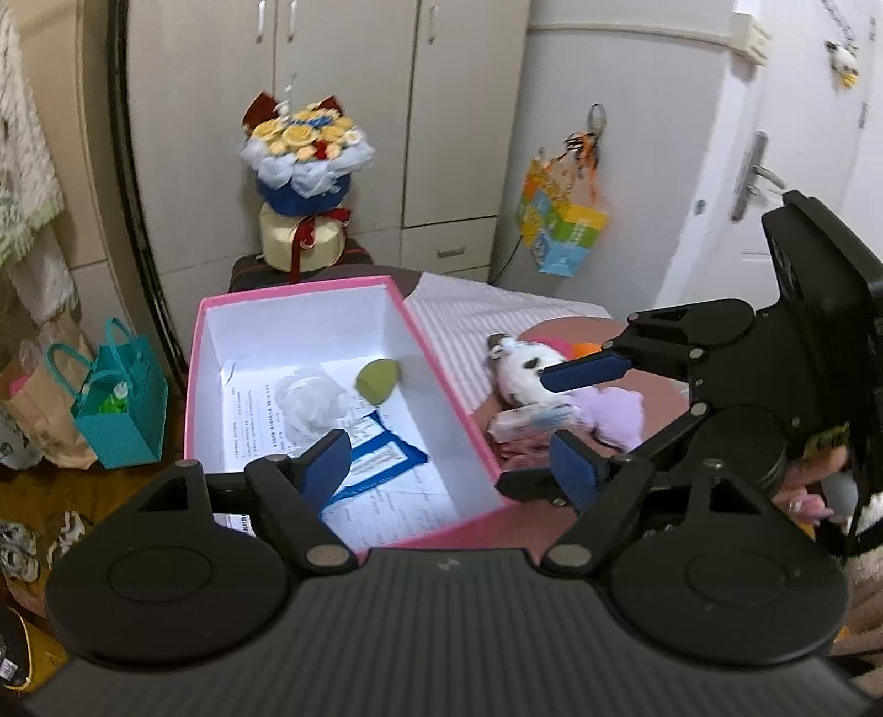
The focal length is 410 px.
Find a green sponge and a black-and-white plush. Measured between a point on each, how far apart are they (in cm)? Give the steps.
Green sponge: at (377, 379), depth ≈ 42.4 cm
Black-and-white plush: at (522, 368), depth ≈ 41.8 cm
Offset in the image plane ≈ 15.0 cm
Depth offset = 42.4 - 41.8 = 0.6 cm
Distance = √(offset in the image plane² + depth offset²) = √(15.0² + 0.6²) = 15.0 cm
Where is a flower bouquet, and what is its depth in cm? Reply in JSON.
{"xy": [305, 166], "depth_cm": 66.3}
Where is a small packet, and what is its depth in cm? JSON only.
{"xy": [527, 419], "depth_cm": 38.4}
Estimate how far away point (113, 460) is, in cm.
73.1
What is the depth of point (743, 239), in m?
0.790
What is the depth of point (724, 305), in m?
0.180
